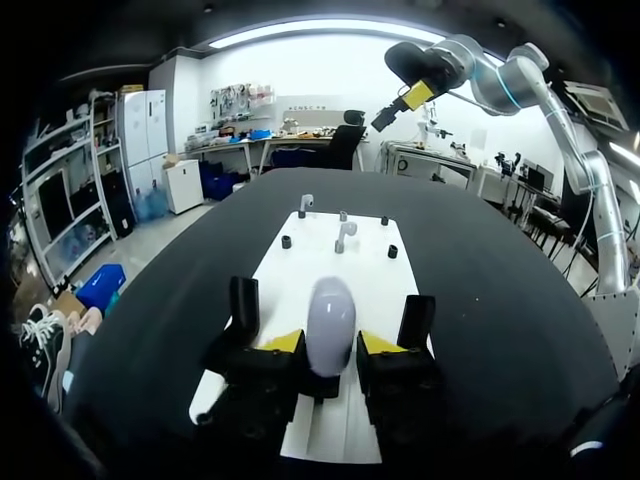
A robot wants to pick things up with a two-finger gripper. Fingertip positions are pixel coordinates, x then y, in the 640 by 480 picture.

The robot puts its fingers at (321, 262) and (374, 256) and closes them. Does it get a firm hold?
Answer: No

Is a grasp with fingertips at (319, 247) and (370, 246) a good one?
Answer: Yes

